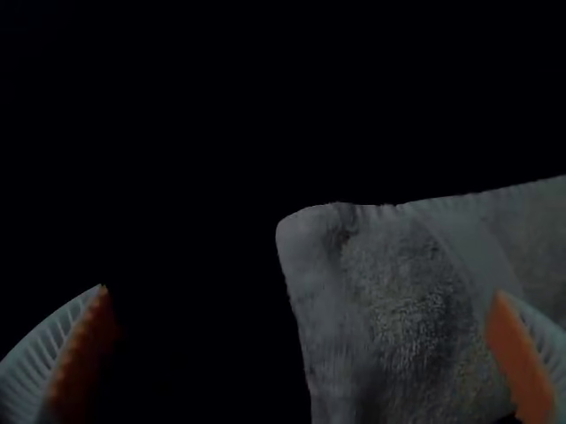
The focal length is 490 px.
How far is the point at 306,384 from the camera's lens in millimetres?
171
